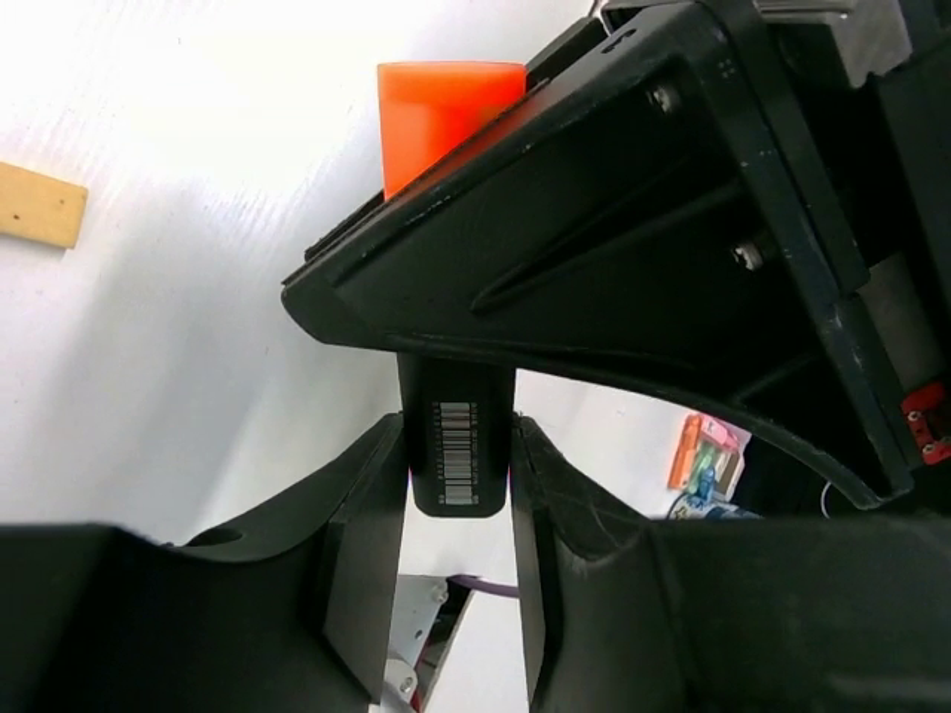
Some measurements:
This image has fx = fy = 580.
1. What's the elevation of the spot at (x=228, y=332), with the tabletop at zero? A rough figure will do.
0 cm
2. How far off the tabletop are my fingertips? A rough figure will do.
15 cm
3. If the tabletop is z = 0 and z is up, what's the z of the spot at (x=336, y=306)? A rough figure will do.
16 cm
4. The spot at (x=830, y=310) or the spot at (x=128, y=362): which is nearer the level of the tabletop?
the spot at (x=128, y=362)
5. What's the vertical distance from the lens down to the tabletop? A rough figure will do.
26 cm
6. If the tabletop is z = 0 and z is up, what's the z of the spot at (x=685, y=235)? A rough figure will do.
21 cm
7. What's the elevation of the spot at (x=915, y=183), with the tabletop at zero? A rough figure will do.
24 cm
